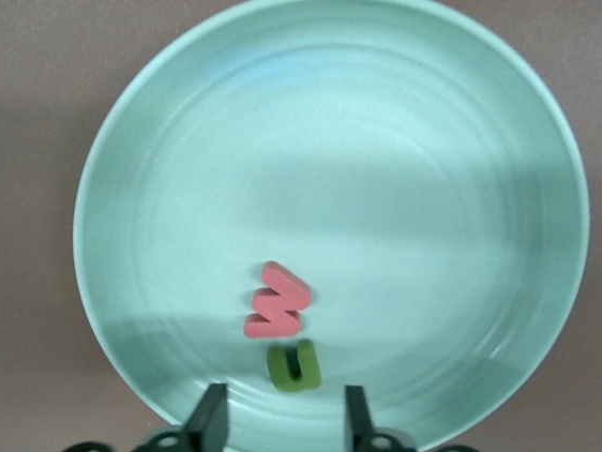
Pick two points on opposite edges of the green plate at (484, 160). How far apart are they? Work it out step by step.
Real size ≈ 19.4 cm
Edges: (73, 235), (588, 235)
Apparent size = 588 - 73 = 515 px
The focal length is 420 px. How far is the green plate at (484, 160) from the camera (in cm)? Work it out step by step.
Depth = focal length * real size / apparent size = 420 * 19.4 / 515 = 15.8 cm
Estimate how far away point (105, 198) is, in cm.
15.1
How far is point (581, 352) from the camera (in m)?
0.21
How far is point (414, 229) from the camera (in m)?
0.18
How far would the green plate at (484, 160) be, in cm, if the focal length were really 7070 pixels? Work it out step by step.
Depth = focal length * real size / apparent size = 7070 * 19.4 / 515 = 266.3 cm
